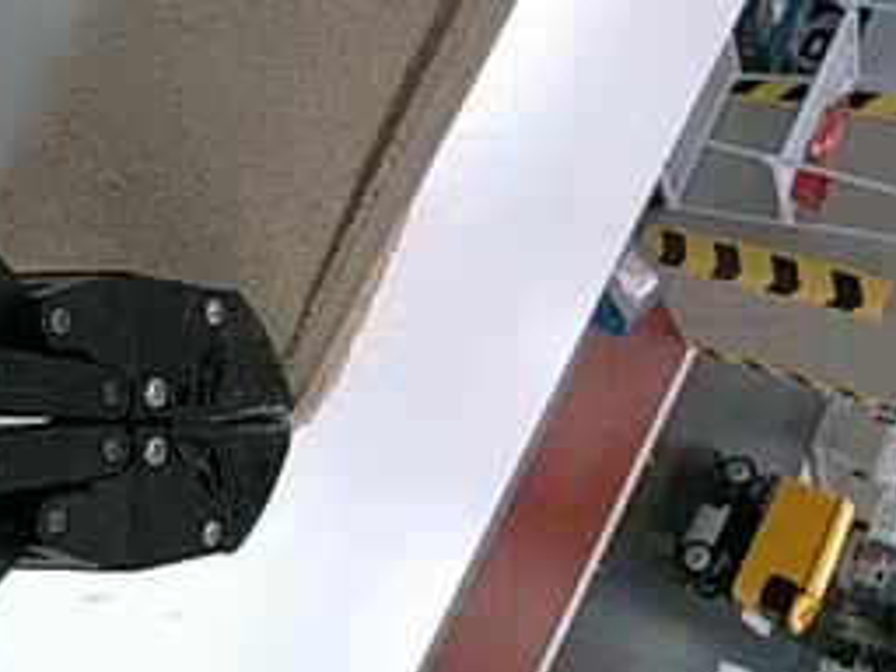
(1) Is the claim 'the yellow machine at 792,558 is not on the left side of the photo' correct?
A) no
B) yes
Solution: B
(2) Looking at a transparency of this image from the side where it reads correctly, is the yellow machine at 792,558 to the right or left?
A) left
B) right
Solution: B
